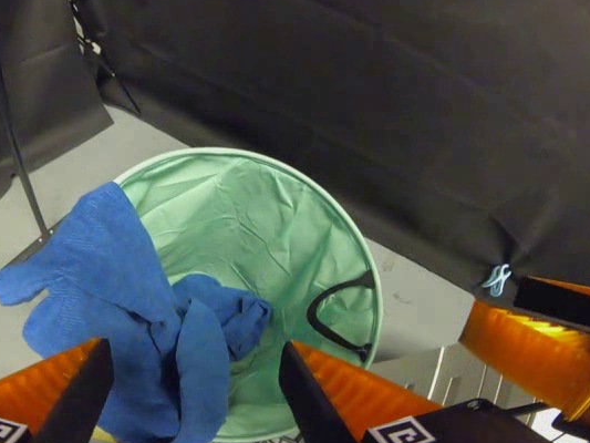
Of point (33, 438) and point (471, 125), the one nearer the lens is point (33, 438).
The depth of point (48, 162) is 74 centimetres.
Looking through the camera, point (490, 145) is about 72 centimetres away.
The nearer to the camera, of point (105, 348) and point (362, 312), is point (105, 348).
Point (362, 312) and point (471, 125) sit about 55 centimetres from each other.
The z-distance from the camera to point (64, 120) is 73 centimetres.
